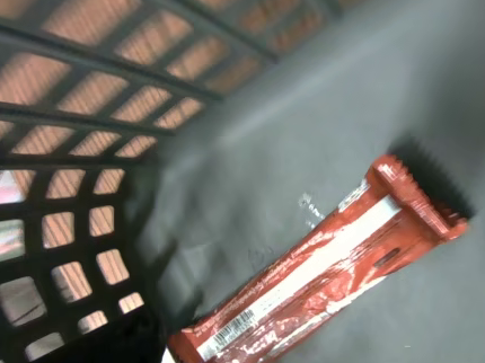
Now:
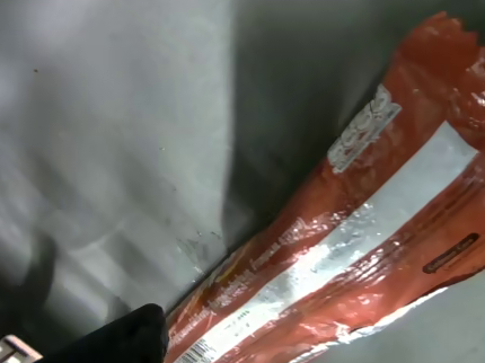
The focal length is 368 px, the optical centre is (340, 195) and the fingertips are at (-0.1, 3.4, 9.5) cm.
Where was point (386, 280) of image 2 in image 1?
[355, 270]
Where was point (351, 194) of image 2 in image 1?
[344, 222]
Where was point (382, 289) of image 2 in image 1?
[352, 275]
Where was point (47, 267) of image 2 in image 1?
[166, 259]
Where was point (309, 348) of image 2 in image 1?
[310, 319]
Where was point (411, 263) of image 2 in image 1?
[367, 261]
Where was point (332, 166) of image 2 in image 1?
[338, 209]
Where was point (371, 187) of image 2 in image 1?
[353, 219]
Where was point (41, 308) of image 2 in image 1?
[154, 283]
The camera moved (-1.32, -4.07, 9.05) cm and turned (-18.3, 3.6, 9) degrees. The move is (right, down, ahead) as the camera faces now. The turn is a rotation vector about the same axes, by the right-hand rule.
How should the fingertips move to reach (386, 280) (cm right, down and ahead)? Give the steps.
In image 1: (355, 270)
Lens distortion: small
Without the rotation = (355, 270) rotated by (18.3, -3.6, -9) degrees = (334, 150)
Parallax in y = 150 - 280 = -130 px
Pixels from centre = 150 - 195 = -45 px
Depth = (focal length · move down - pixels from centre · move ahead) / parallax = (368 · (-4.07) - (-45) · 9.05) / (-130) = (-1497.76 - (-407.25)) / (-130) = -1090.51 / (-130) = 8.4 cm
Right of the camera = (x - centre x) · depth / focal length = (386 - 340) · 8.4 / 368 = 1.1 cm
Down from the camera = (y - centre y) · depth / focal length = (280 - 195) · 8.4 / 368 = 1.9 cm
From the fingertips = (right, down, depth) - fingertips = (1.1, 1.9, 8.4) - (-0.1, 3.4, 9.5) = (1.2, -1.5, -1.1) cm
Would the fingertips close on that exact spot? maybe
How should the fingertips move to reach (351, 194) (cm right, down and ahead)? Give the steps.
In image 1: (344, 222)
Lens distortion: small
Without the rotation = (344, 222) rotated by (18.3, -3.6, -9) degrees = (315, 104)
Parallax in y = 104 - 194 = -90 px
Pixels from centre = 104 - 195 = -91 px
Depth = (focal length · move down - pixels from centre · move ahead) / parallax = (368 · (-4.07) - (-91) · 9.05) / (-90) = (-1497.76 - (-823.55)) / (-90) = -674.21 / (-90) = 7.5 cm
Right of the camera = (x - centre x) · depth / focal length = (351 - 340) · 7.5 / 368 = 0.2 cm
Down from the camera = (y - centre y) · depth / focal length = (194 - 195) · 7.5 / 368 = 0.0 cm
From the fingertips = (right, down, depth) - fingertips = (0.2, 0.0, 7.5) - (-0.1, 3.4, 9.5) = (0.3, -3.4, -2.0) cm
Would the fingertips close on that exact spot? no
